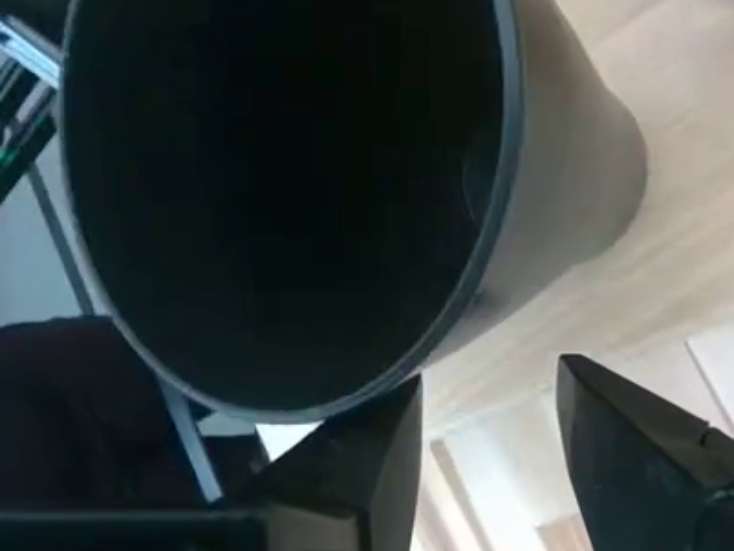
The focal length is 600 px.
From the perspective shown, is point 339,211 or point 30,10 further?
point 30,10

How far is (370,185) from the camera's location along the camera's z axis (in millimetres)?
155

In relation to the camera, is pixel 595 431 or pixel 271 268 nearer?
pixel 595 431

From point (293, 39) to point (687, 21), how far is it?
0.112 m

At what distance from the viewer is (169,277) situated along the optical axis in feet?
0.358

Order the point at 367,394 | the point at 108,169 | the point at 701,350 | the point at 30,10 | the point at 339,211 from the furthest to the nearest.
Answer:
1. the point at 30,10
2. the point at 701,350
3. the point at 339,211
4. the point at 108,169
5. the point at 367,394

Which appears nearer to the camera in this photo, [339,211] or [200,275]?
[200,275]

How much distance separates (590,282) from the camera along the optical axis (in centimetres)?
17.7

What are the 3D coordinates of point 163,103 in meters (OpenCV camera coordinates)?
(-0.036, -0.031, 0.109)

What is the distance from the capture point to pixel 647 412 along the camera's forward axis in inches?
2.99

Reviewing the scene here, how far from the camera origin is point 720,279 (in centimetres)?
15.6

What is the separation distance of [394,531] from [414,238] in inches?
3.85

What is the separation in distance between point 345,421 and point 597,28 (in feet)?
0.490

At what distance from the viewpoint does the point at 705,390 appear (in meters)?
0.289

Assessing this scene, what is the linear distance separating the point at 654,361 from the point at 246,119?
0.864ft

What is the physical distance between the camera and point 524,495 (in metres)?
0.352

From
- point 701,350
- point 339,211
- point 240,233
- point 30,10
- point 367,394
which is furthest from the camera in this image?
point 30,10

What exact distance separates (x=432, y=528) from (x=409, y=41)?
343 millimetres

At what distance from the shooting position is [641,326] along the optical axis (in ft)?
0.555

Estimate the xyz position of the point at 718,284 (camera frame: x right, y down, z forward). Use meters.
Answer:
(0.098, 0.003, 0.156)

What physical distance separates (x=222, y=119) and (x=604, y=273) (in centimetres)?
11.8

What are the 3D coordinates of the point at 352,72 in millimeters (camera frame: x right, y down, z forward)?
(-3, -46, 135)

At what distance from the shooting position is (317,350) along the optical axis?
4.49 inches
